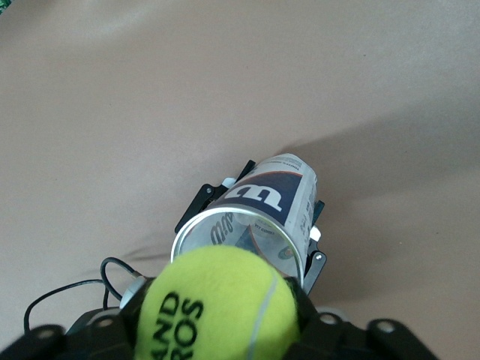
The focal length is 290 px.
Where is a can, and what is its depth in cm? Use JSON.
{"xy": [262, 217], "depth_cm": 15.3}
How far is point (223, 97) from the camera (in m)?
0.351
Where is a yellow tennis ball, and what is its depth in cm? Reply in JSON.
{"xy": [219, 304], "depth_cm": 10.7}
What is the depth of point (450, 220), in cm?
31.1
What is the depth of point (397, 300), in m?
0.350
